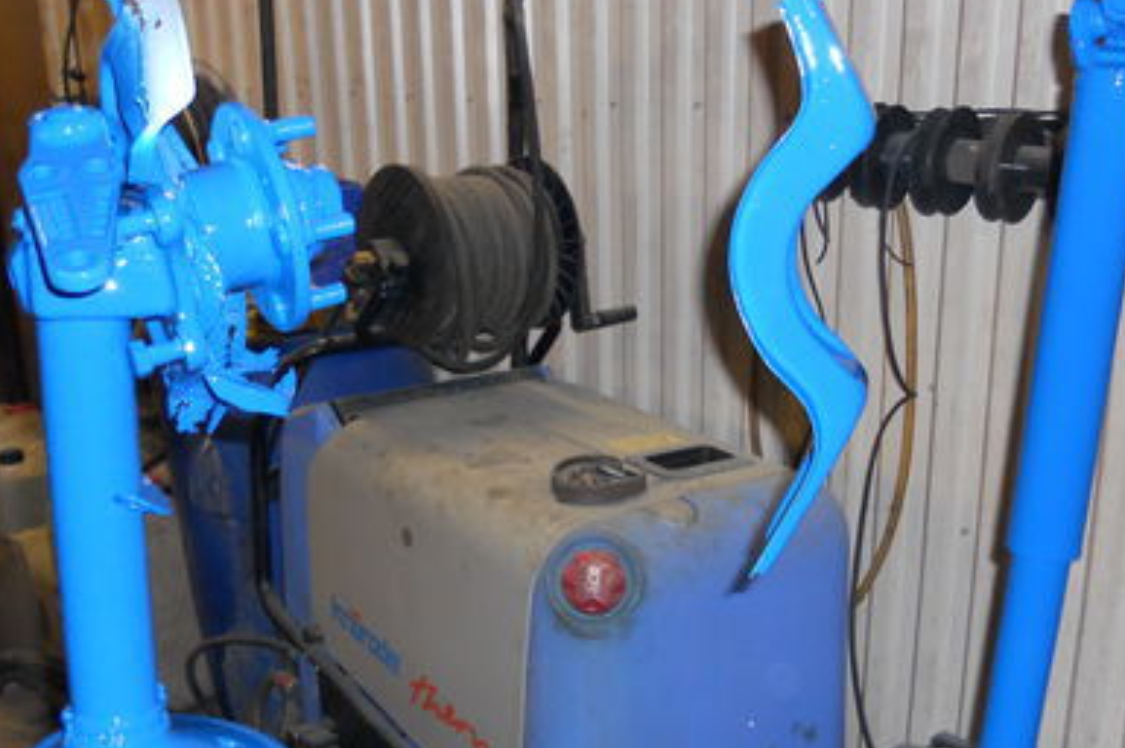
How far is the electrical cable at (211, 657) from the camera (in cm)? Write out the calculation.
Edges: (184, 677), (295, 677)
Actual span ≈ 19.9 cm
Apparent span = 295 − 184 = 111 px
Focal length ≈ 1460 px
Distance from the camera = focal length × actual span / apparent span = 1460 × 19.9 / 111 = 261.7 cm
